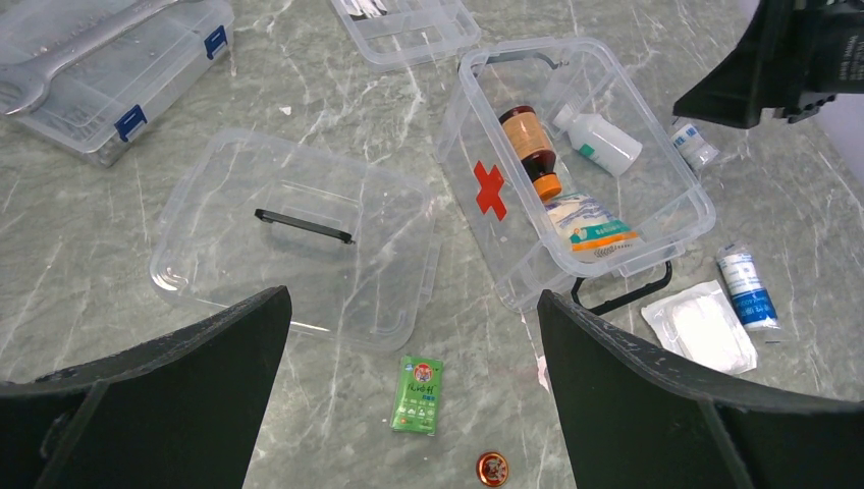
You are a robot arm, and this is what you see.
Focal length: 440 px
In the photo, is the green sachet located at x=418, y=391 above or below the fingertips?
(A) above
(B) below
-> (B) below
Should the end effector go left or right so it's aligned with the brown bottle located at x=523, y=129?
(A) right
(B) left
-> (A) right
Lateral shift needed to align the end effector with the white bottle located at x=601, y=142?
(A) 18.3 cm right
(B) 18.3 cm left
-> (A) 18.3 cm right
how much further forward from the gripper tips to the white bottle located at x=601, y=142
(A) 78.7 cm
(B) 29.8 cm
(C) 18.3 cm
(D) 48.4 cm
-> (B) 29.8 cm
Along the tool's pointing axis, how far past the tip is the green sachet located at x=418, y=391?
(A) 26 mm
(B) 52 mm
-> (B) 52 mm
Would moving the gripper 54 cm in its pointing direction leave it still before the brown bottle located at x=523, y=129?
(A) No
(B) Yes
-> (A) No
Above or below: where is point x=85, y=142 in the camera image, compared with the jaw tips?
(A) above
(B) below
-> (A) above
